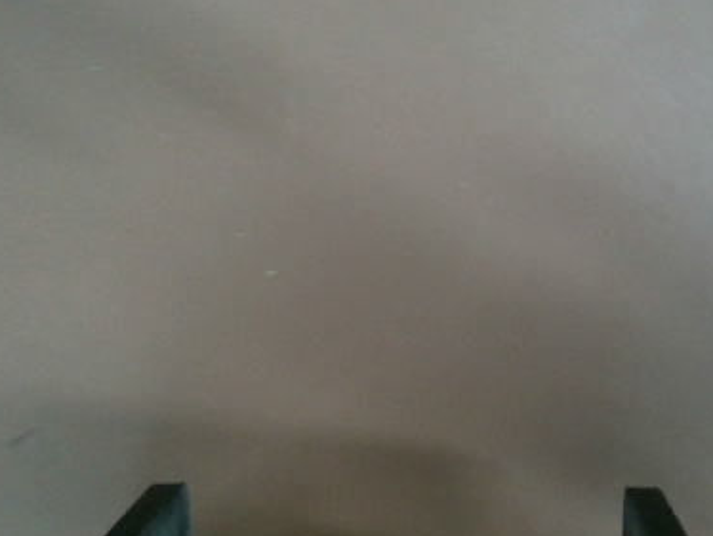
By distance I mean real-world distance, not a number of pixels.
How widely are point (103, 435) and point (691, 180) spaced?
1.155ft

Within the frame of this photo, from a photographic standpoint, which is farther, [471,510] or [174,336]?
[471,510]

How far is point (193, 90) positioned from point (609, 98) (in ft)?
0.655

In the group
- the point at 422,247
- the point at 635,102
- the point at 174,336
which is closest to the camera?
the point at 635,102

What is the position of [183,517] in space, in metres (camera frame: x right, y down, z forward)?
(-0.036, 0.053, 0.163)

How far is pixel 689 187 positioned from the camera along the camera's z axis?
366 mm

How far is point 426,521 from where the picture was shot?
46.0cm

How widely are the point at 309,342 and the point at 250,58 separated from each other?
15.3 centimetres

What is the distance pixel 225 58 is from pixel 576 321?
8.96 inches

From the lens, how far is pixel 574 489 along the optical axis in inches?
17.62

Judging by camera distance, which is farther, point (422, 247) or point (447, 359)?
point (447, 359)

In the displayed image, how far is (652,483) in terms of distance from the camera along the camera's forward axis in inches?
17.50

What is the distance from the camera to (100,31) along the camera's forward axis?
0.348 meters

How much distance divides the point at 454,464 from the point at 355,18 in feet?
0.856

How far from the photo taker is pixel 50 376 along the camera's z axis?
16.68 inches

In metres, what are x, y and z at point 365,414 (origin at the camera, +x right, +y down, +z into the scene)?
(0.006, 0.084, 0.428)

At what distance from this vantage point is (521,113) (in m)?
0.355

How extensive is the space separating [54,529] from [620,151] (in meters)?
0.392

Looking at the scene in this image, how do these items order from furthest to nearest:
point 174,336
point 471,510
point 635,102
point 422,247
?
point 471,510 → point 174,336 → point 422,247 → point 635,102

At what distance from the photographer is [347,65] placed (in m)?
0.349

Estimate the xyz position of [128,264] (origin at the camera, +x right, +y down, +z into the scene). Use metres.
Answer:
(-0.115, -0.002, 0.395)

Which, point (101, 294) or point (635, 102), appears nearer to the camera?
point (635, 102)

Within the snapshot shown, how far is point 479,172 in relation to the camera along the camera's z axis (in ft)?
1.206
